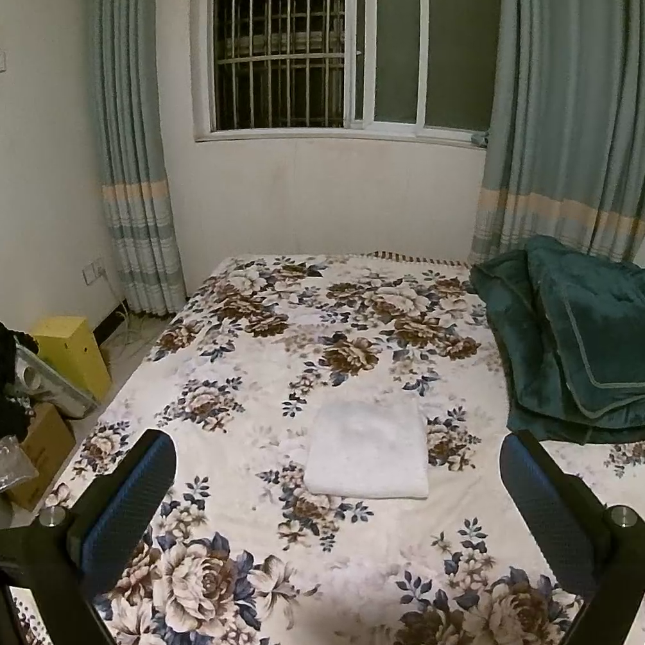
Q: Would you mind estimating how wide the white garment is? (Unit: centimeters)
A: 25.6 cm
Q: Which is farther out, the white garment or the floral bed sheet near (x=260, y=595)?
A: The white garment
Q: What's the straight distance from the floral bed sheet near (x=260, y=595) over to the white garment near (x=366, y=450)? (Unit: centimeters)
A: 39.1 cm
